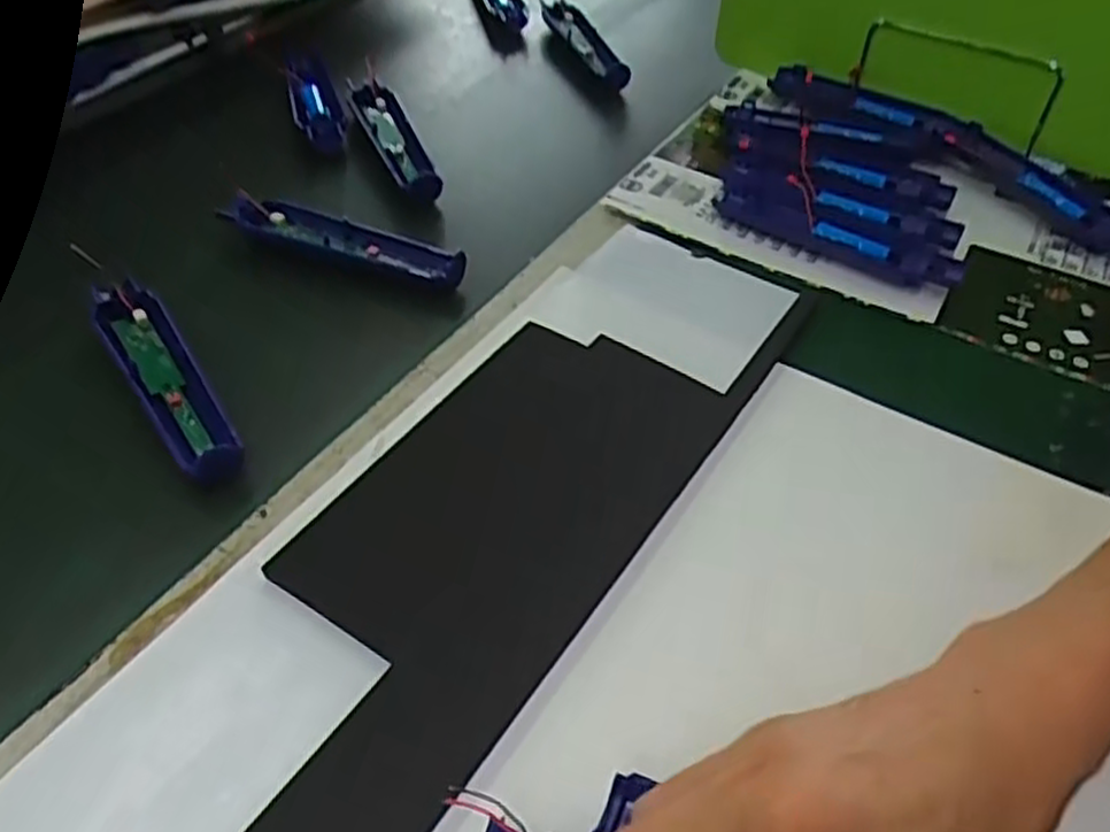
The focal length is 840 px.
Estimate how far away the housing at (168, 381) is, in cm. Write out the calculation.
Opposite edges: (111, 285), (223, 480)
Physical size ≈ 12.5 cm
Size in the image = √((223 - 111)² + (480 - 285)²) = 225 px
Distance = focal length · physical size / size in the image = 840 · 12.5 / 225 = 46.7 cm
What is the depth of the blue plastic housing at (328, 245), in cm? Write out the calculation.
Opposite edges: (221, 209), (463, 277)
Physical size ≈ 16.6 cm
Size in the image = √((463 - 221)² + (277 - 209)²) = 251 px
Distance = focal length · physical size / size in the image = 840 · 16.6 / 251 = 55.6 cm
